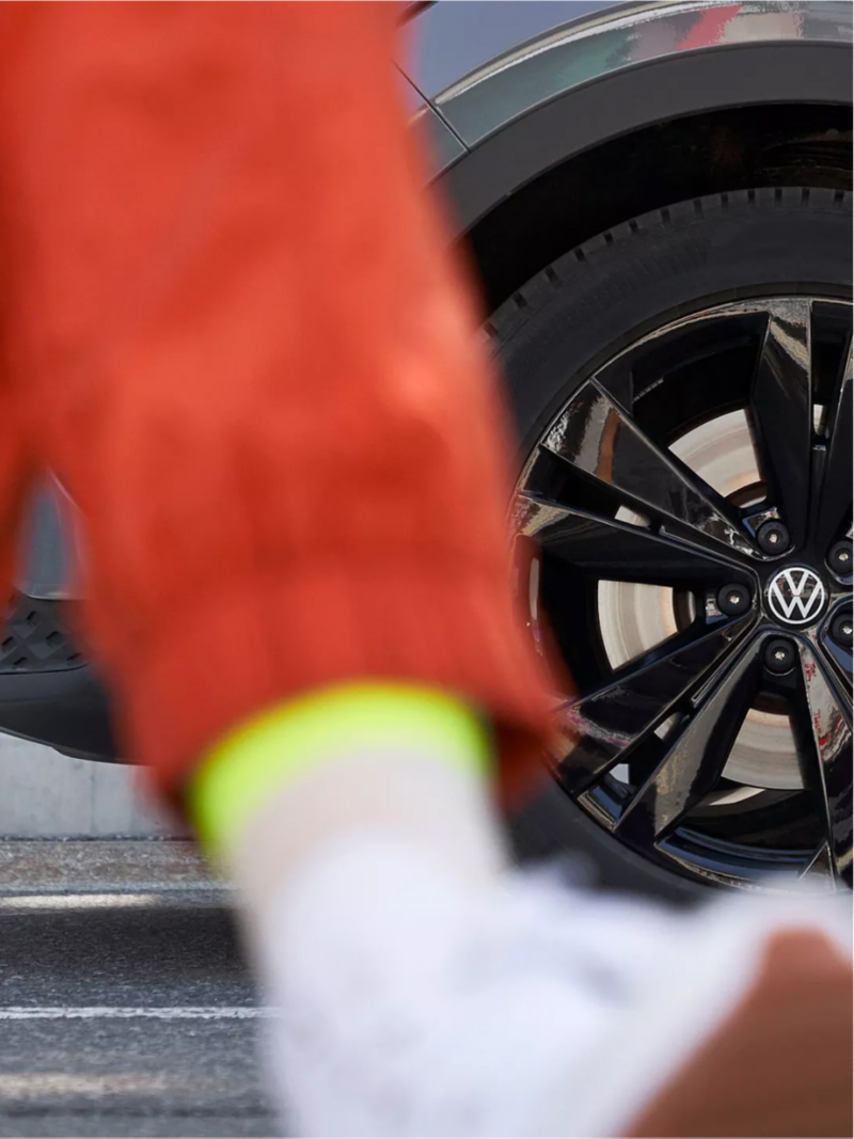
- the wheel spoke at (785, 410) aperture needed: 0.05 m
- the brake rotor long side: 0.31 m
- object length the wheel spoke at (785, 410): 0.20 m
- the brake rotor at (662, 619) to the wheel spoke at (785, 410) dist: 0.20 m
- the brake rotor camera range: 2.01 m
